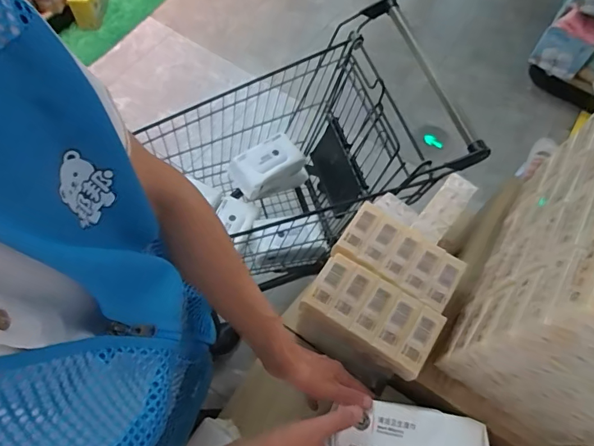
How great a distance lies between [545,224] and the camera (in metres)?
0.495

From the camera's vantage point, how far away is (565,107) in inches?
80.96

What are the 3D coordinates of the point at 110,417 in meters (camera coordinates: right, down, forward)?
(-0.134, 0.139, 0.303)

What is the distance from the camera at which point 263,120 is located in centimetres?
117.0

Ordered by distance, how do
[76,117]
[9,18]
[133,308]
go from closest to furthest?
[9,18], [76,117], [133,308]

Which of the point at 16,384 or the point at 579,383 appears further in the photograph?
the point at 579,383

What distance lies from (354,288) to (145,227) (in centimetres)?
29.1

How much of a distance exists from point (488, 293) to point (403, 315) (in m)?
0.112

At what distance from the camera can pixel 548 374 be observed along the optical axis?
1.353 ft

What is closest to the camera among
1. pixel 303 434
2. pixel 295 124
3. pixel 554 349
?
pixel 554 349

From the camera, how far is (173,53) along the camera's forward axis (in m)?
2.253

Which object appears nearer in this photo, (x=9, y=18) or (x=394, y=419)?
(x=9, y=18)

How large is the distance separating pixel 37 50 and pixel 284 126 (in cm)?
99.2

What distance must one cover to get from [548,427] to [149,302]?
0.492m

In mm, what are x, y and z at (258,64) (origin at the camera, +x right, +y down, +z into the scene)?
(-197, -812, 2170)

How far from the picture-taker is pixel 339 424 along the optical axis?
0.483m

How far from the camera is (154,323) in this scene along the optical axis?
0.340 meters

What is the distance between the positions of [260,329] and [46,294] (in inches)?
10.44

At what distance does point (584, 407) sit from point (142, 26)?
256.0 cm

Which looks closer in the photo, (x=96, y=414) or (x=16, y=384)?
(x=16, y=384)

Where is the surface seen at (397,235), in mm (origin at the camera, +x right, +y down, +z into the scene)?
(143, 18, 605)

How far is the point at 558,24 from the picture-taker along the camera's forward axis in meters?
1.894

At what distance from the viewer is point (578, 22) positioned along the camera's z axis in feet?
6.001
